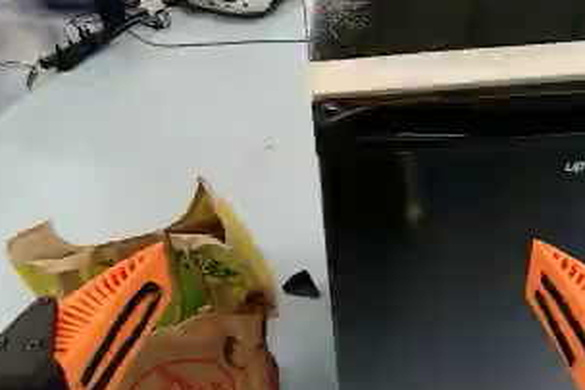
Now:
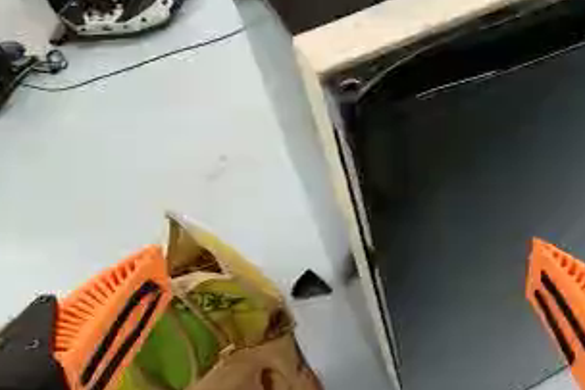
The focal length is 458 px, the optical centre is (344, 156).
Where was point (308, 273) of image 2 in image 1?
[303, 274]
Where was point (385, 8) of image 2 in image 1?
[388, 61]
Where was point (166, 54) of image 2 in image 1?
[255, 40]
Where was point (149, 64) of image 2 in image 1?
[237, 45]
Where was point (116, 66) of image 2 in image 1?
[210, 38]
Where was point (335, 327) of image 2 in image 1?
[311, 331]
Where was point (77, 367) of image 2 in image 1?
on the gripper
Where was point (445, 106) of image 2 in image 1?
[410, 151]
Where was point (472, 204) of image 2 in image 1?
[426, 243]
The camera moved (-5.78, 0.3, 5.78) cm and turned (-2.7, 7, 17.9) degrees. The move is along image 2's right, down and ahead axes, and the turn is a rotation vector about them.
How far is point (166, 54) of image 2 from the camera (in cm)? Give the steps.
Match in image 1: (255, 40)
Lens distortion: small
With the camera's turn undone = (255, 40) rotated by (2.7, -7, -17.9) degrees = (158, 56)
Parallax in x = 158 - 166 = -8 px, too small to triangulate
Depth by eye ~ 186.0 cm
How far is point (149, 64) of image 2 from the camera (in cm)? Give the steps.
Match in image 1: (237, 45)
Lens distortion: small
With the camera's turn undone = (237, 45) rotated by (2.7, -7, -17.9) degrees = (141, 67)
Parallax in x = 141 - 149 = -8 px, too small to triangulate
Depth by eye ~ 182.9 cm
